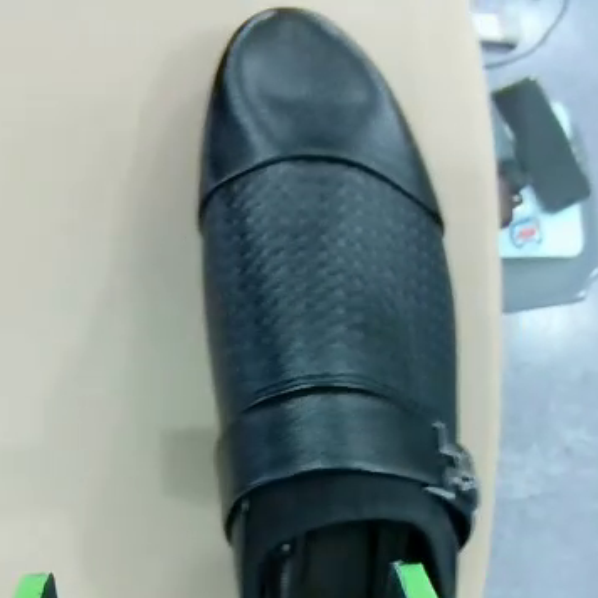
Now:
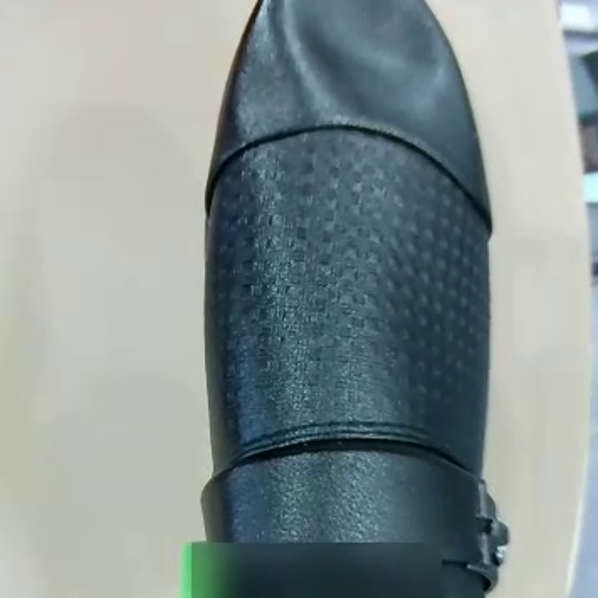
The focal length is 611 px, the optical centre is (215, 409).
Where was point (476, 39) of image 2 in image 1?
hidden
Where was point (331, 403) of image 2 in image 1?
moved
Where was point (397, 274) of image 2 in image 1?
moved
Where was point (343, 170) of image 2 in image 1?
moved
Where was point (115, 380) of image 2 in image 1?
out of view
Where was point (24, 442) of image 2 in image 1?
out of view
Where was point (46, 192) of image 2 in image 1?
out of view
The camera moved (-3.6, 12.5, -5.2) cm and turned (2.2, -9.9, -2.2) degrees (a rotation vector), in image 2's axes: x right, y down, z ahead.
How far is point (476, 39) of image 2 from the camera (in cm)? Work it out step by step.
Same point in image 1: hidden, so can't triangulate
Depth ≈ 25.9 cm
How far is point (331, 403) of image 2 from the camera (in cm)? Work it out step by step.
Same point in image 1: it moved, so can't triangulate
Depth ≈ 11.3 cm
